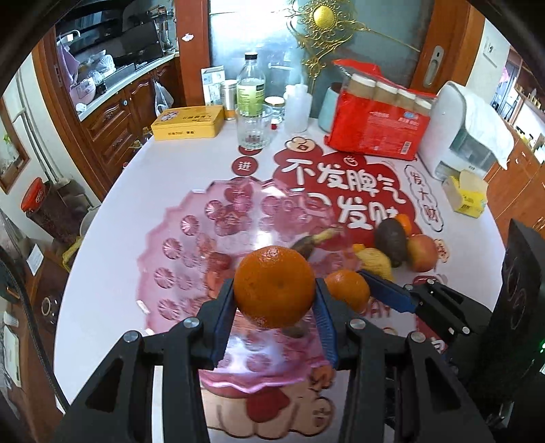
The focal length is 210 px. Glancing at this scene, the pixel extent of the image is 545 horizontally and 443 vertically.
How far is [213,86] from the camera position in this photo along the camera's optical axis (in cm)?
47.8

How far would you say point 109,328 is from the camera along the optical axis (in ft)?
0.750

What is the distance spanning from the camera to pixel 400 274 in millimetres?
311

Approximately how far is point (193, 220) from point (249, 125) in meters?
0.270

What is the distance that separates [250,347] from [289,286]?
6.79 inches

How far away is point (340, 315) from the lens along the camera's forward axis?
0.084 m

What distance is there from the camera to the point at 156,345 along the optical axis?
0.220 feet

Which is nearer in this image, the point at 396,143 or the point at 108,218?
the point at 108,218

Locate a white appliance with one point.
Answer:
[467,133]

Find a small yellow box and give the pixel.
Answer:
[467,196]

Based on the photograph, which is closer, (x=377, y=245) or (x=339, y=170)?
(x=377, y=245)

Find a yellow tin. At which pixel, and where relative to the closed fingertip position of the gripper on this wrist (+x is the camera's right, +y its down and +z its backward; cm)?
[187, 123], offset (-20.6, -30.1, -30.8)

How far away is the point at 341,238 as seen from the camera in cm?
26.4

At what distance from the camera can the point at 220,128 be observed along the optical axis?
19.63 inches

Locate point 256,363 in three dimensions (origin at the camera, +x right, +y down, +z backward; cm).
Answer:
(-1.6, 14.4, -19.5)

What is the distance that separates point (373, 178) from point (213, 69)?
0.525 meters

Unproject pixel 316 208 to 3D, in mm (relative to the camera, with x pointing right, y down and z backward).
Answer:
(63, -32, -288)

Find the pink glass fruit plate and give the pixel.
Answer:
[191,245]

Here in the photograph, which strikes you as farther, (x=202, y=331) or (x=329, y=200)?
(x=329, y=200)

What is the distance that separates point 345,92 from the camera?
35.9 cm

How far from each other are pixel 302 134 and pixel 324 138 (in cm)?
5.9
